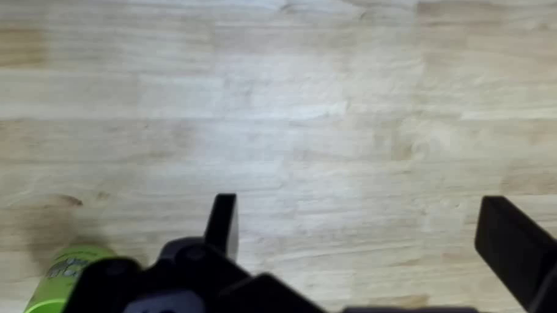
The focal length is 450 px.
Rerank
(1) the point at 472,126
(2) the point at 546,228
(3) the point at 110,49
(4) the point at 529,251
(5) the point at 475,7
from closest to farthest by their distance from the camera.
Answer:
(4) the point at 529,251 → (3) the point at 110,49 → (5) the point at 475,7 → (1) the point at 472,126 → (2) the point at 546,228

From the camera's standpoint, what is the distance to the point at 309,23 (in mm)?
450

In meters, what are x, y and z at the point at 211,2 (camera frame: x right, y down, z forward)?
(-0.064, -0.148, 0.429)

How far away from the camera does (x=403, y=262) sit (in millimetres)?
586

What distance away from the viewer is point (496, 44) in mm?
486

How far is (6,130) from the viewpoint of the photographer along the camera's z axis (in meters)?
0.450

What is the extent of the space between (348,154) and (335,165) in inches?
0.76

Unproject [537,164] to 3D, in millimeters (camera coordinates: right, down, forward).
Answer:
(318, 9, 553)

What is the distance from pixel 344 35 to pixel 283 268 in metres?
0.292

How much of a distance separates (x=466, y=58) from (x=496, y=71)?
1.58 inches

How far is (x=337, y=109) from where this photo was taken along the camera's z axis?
490 mm

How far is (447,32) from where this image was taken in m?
0.473

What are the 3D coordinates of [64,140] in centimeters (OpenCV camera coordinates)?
(-22.1, -1.6, 46.2)

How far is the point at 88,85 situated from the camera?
444 millimetres

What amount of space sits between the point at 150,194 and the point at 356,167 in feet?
0.777

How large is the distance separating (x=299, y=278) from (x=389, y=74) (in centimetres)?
27.7

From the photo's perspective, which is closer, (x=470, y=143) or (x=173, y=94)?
(x=173, y=94)

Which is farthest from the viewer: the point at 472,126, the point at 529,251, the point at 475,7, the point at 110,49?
the point at 472,126

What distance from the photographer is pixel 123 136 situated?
0.469 m

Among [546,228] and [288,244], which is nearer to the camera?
[288,244]

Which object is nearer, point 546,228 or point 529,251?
point 529,251

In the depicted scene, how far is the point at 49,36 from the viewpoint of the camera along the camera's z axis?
1.382 feet

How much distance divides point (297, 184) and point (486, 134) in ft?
0.753
